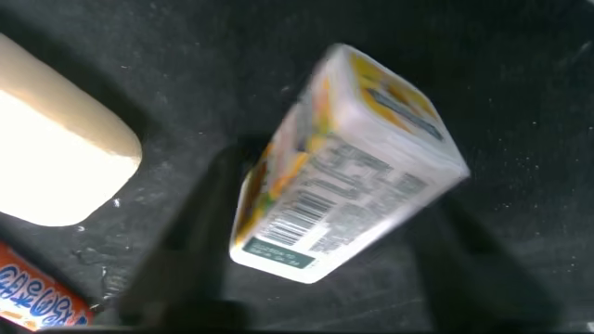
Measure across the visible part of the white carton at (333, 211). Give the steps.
True size ~ 8.6 cm
Edges: (290, 279), (414, 86)
Apparent size = sqrt((414 - 290)**2 + (279 - 86)**2) = 229 px
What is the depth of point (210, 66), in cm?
10.1
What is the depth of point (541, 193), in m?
0.141
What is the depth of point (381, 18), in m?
0.089
